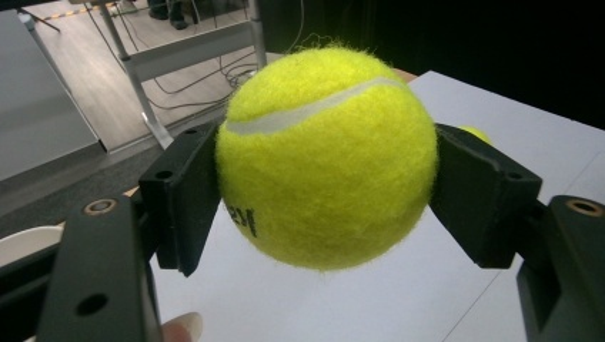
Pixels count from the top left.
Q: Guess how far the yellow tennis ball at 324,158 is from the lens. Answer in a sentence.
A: In camera coordinates, the yellow tennis ball at 324,158 has a depth of 3.1 inches.
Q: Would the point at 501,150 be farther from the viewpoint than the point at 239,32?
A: nope
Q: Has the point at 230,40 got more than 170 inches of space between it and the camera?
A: nope
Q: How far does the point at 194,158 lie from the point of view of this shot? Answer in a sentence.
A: The estimated depth of the point at 194,158 from the camera is 3.4 inches.
